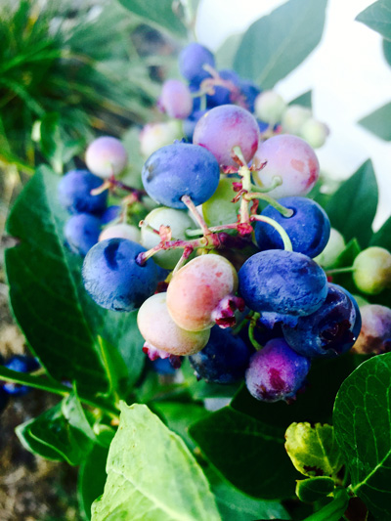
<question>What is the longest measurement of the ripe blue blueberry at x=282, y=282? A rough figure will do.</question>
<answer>14 millimetres</answer>
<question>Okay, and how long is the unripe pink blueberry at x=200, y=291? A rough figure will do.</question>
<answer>13 millimetres</answer>
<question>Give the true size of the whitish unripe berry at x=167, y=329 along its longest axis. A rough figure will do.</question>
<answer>12 millimetres</answer>
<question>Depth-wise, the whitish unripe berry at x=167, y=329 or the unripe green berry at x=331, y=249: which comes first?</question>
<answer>The whitish unripe berry</answer>
